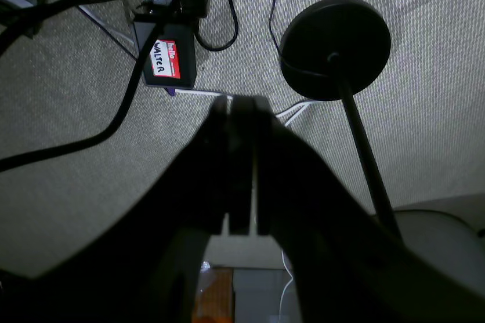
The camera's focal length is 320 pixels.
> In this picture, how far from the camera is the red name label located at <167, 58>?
About 22 inches
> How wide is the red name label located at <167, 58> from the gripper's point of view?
About 2 inches
